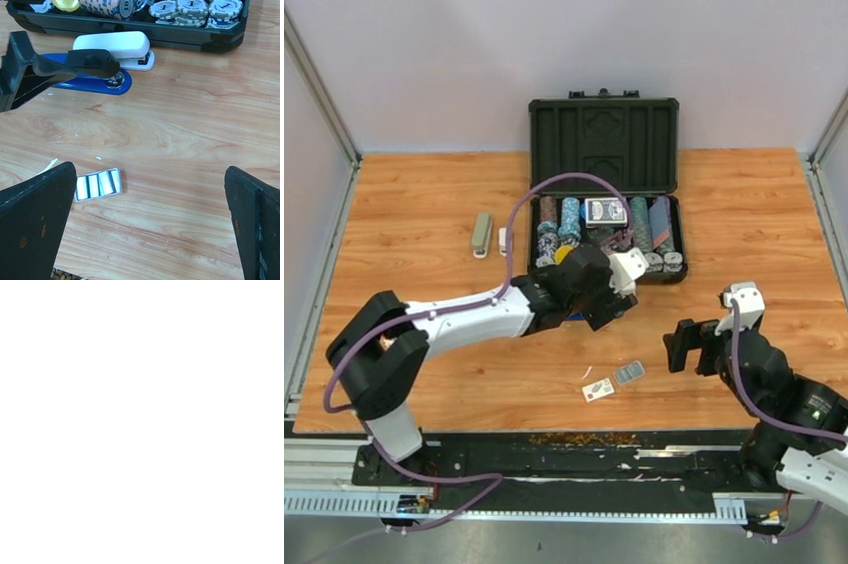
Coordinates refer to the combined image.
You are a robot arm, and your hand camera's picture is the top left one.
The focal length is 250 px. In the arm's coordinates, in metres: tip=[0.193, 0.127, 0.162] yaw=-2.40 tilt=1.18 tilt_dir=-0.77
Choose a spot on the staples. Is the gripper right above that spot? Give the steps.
Staples: at (97, 184)
Going straight down, the gripper lands at: (174, 191)
Error right in the picture ~ -0.090 m
Error up in the picture ~ 0.008 m
Picture right, in the arm's axes = (cos(yaw), sin(yaw)) = (cos(-2.40), sin(-2.40)) = (-0.737, -0.675)
Picture up, in the arm's axes = (-sin(yaw), cos(yaw)) = (0.675, -0.737)
Move = error right * picture right + error up * picture up = -0.090 * (-0.737, -0.675) + 0.008 * (0.675, -0.737) = (0.072, 0.055) m
Goal = tip + move = (0.193, 0.127) + (0.072, 0.055) = (0.265, 0.182) m
Length of the move = sqrt(0.072**2 + 0.055**2) = 0.091 m
Lined up (within 0.02 m)? 0.091 >= 0.02, so no
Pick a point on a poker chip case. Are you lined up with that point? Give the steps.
Poker chip case: at (195, 40)
Going straight down, the gripper lands at: (174, 191)
Error right in the picture ~ 0.032 m
Error up in the picture ~ 0.180 m
Picture right, in the arm's axes = (cos(yaw), sin(yaw)) = (cos(-2.40), sin(-2.40)) = (-0.737, -0.675)
Picture up, in the arm's axes = (-sin(yaw), cos(yaw)) = (0.675, -0.737)
Move = error right * picture right + error up * picture up = 0.032 * (-0.737, -0.675) + 0.180 * (0.675, -0.737) = (0.098, -0.154) m
Goal = tip + move = (0.193, 0.127) + (0.098, -0.154) = (0.291, -0.027) m
Length of the move = sqrt(0.098**2 + (-0.154)**2) = 0.183 m
Lined up (within 0.02 m)? 0.183 >= 0.02, so no
